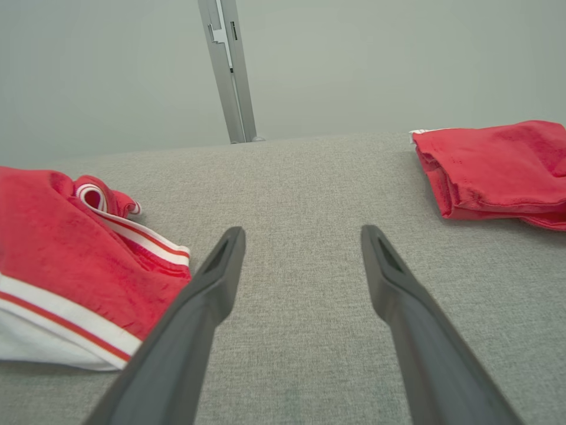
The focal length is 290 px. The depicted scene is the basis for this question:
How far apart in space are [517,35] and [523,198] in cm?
57.4

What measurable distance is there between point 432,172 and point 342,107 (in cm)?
44.9

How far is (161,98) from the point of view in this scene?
0.627 metres

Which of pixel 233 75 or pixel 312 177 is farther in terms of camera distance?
pixel 233 75

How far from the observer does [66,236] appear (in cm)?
17.9

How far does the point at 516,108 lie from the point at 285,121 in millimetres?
555

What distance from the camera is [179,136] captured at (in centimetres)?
67.5

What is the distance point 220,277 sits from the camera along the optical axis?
86mm

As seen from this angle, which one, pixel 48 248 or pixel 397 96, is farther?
pixel 397 96

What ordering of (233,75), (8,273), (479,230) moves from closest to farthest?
1. (8,273)
2. (479,230)
3. (233,75)

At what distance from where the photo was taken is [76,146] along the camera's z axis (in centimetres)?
68.7

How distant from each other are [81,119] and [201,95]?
11.15 inches

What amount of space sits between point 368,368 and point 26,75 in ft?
2.701

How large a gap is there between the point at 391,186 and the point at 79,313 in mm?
265

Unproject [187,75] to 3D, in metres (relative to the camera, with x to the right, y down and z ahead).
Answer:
(-0.199, -0.283, 0.600)

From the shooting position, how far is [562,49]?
57.4cm

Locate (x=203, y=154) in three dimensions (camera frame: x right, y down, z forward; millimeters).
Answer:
(-102, -75, 377)

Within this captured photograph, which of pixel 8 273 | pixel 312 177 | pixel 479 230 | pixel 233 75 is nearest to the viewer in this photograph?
pixel 8 273

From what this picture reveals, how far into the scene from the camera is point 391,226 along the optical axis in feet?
0.782

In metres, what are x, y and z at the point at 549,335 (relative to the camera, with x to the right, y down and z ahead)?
(0.159, 0.073, 0.162)

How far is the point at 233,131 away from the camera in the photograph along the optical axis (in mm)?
679

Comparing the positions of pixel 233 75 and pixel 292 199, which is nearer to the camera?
pixel 292 199

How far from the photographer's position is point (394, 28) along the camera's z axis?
0.550 m
